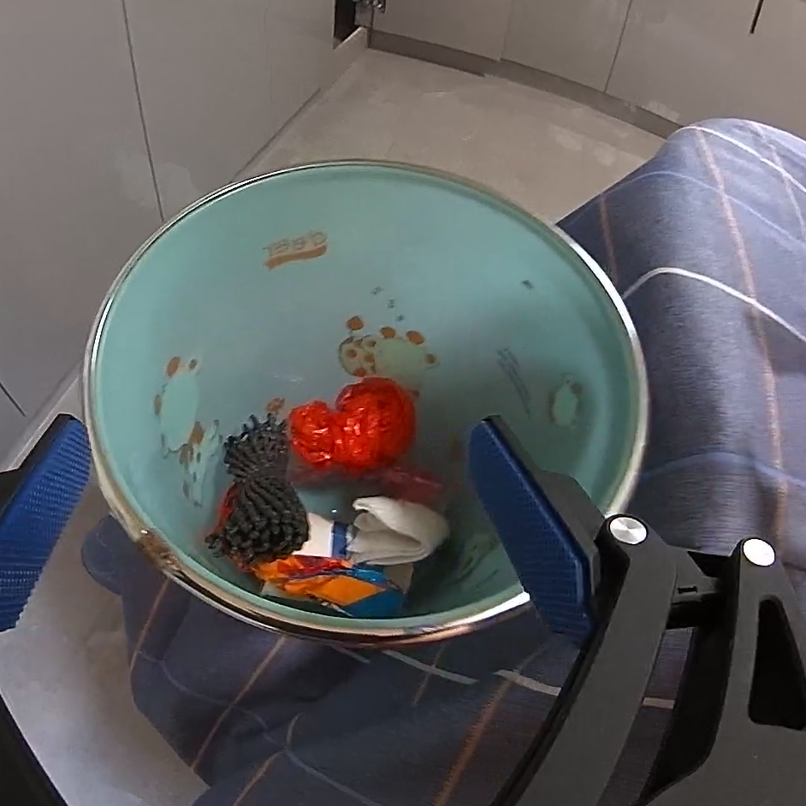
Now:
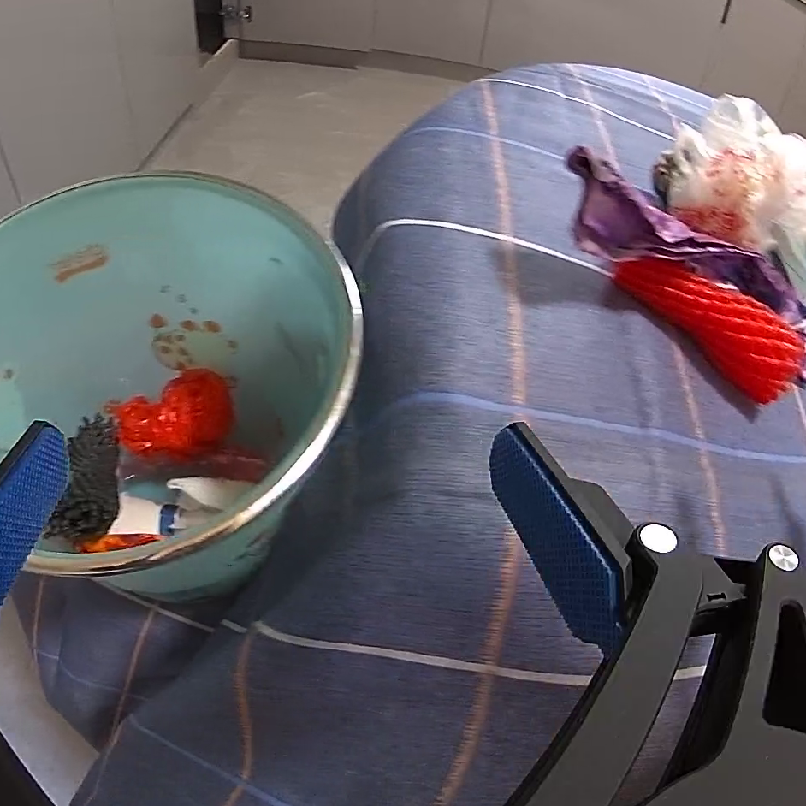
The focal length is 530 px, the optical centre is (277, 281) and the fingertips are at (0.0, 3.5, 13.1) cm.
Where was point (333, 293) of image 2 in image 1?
[611, 335]
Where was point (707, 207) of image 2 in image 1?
out of view
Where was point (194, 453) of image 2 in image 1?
[370, 469]
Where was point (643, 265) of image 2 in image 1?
out of view
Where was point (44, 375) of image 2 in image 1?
[226, 369]
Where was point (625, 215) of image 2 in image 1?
out of view
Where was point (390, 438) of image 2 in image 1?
[678, 493]
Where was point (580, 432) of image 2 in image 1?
out of view
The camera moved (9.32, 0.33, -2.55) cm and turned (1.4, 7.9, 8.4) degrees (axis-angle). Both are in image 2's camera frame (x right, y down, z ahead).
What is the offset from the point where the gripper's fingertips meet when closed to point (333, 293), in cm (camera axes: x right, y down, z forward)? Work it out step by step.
Match in image 1: (611, 335)
Lens distortion: too large to triangulate
Depth ≈ 23.9 cm
Right of the camera = (x − centre x) × depth / focal length = (333 − 277) × 23.9 / 530 = 2.5 cm
Down from the camera = (y − centre y) × depth / focal length = (293 − 281) × 23.9 / 530 = 0.5 cm
From the fingertips = (right, down, depth) − fingertips = (2.5, 0.5, 23.9) − (0.0, 3.5, 13.1) = (2.5, -3.0, 10.8) cm
Between the fingers? no
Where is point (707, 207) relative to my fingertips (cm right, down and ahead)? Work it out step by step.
Match in image 1: out of view, so can't triangulate
Depth ≈ 19.1 cm
Right of the camera ≈ 20.8 cm
Down from the camera ≈ -3.6 cm
From the fingertips = (right, down, depth) − fingertips = (20.8, -3.6, 19.1) − (0.0, 3.5, 13.1) = (20.8, -7.1, 6.0) cm
Between the fingers? no
